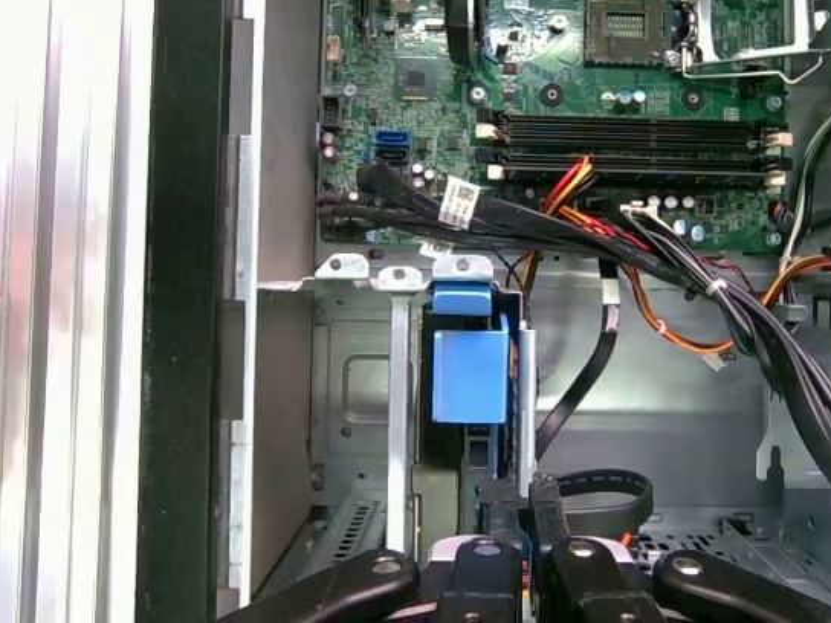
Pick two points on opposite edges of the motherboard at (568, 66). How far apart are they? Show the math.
Real span ≈ 22.8 cm
Opposite edges: (322, 61), (764, 71)
Span in the image = √((764 − 322)² + (71 − 61)²) = 442 px
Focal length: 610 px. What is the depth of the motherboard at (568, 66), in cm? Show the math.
Depth = focal length × real span ÷ span in the image = 610 × 22.8 ÷ 442 = 31.5 cm
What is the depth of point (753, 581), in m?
0.102
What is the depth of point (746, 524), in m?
0.326
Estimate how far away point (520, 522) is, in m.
0.139
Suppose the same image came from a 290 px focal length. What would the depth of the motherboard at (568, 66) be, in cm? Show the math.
Depth = focal length × real span ÷ span in the image = 290 × 22.8 ÷ 442 = 15.0 cm
